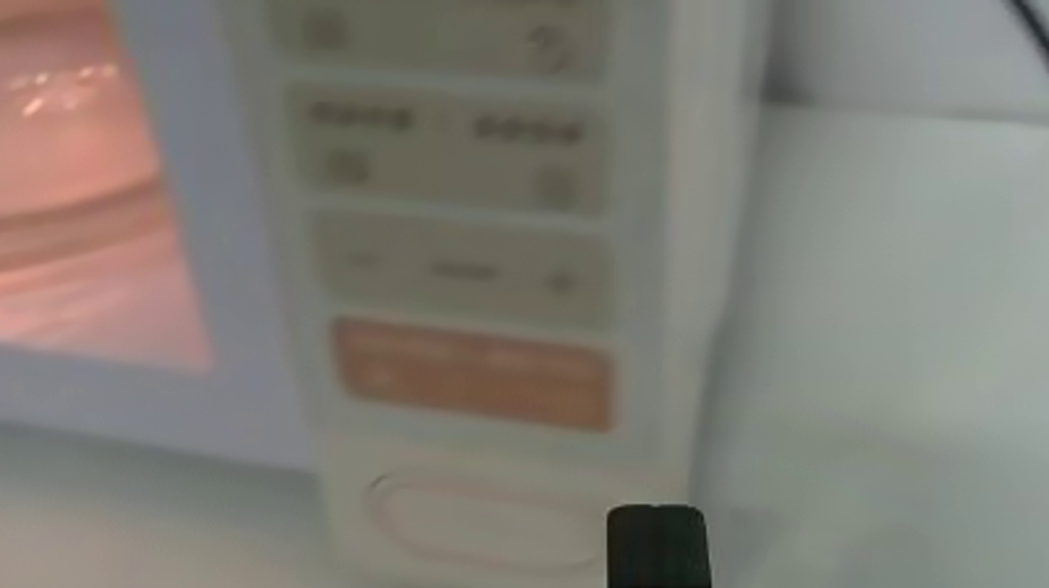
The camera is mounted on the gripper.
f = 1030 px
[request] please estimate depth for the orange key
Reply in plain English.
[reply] 0.208m or so.
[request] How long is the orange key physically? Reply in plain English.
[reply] It's about 0.059m long.
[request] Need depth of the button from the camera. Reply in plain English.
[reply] The camera is 0.231m from the button.
